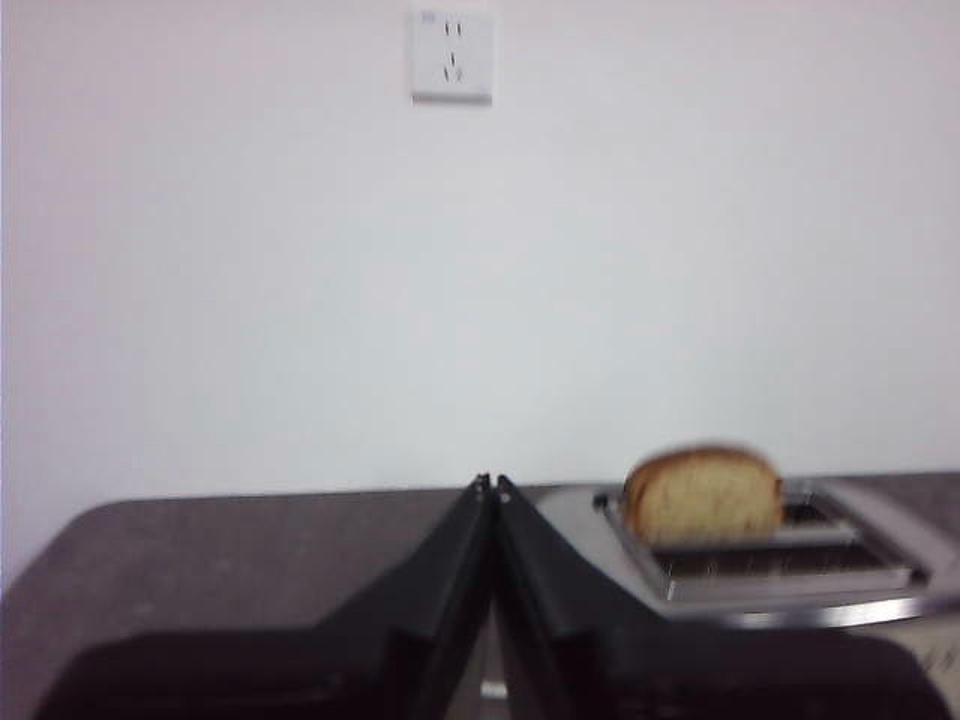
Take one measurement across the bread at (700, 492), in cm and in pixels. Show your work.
Real size ≈ 10.3 cm
Edge pixels: (625, 497), (781, 488)
Apparent size = √((781 − 625)² + (497 − 488)²) = 156 px
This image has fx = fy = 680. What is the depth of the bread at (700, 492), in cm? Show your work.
Distance from the camera = focal length × real size / apparent size = 680 × 10.3 / 156 = 44.9 cm
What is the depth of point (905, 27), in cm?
79.2
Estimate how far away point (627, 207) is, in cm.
80.9
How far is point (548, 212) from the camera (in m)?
0.797
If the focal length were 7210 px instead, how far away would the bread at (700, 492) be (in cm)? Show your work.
Distance from the camera = focal length × real size / apparent size = 7210 × 10.3 / 156 = 476.0 cm
